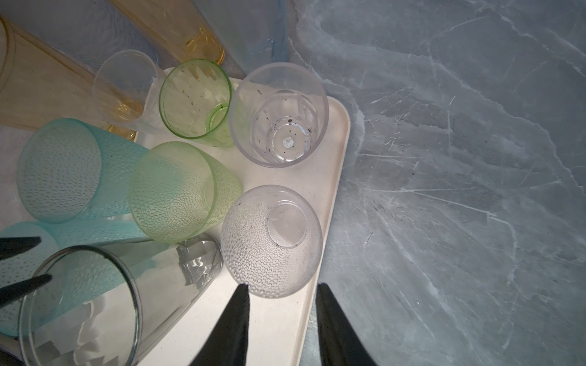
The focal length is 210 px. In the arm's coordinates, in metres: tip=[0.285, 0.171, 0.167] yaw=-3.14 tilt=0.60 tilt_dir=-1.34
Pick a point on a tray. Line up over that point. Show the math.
Tray: at (279, 318)
Spot straight below the gripper: (295, 260)
Error right in the image ~ -0.029 m
Error up in the image ~ -0.085 m
Image right, in the arm's axes = (cos(yaw), sin(yaw)) = (cos(-3.14), sin(-3.14)) = (-1.000, -0.002)
Image up, in the arm's axes = (-sin(yaw), cos(yaw)) = (0.002, -1.000)
Move = error right * image right + error up * image up = -0.029 * (-1.000, -0.002) + (-0.085) * (0.002, -1.000) = (0.029, 0.085) m
Goal = tip + move = (0.285, 0.171) + (0.029, 0.085) = (0.314, 0.256) m
Length of the move = sqrt(0.029**2 + 0.085**2) = 0.090 m
Lined up to begin with (within 0.02 m)? 0.090 >= 0.02, so no
